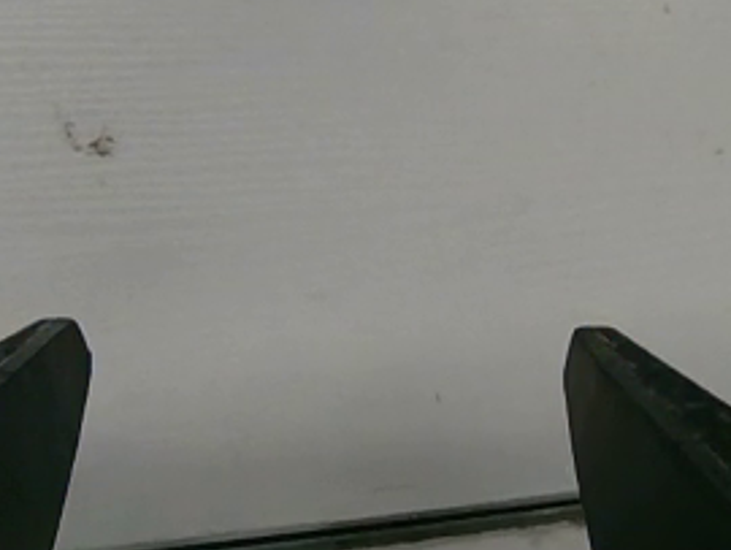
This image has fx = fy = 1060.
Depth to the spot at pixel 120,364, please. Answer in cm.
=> 35.3 centimeters.
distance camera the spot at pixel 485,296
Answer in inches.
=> 14.6 inches.
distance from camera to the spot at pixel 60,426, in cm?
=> 14.0 centimeters.
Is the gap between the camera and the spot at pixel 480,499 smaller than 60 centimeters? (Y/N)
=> Y.
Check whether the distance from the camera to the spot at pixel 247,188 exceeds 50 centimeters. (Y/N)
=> N.
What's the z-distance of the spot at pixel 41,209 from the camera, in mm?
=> 339 millimeters.
